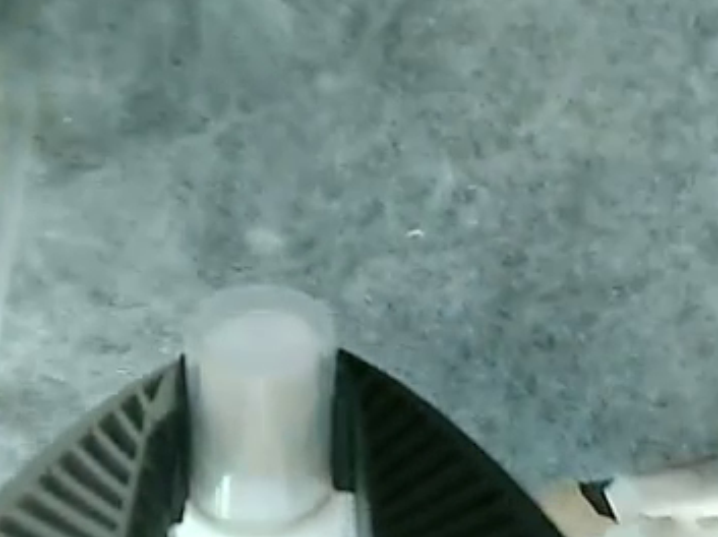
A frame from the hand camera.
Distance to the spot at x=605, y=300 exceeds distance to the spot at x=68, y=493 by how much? 98 millimeters
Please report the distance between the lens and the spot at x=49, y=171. 188 millimeters
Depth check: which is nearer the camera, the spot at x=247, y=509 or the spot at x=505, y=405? the spot at x=247, y=509
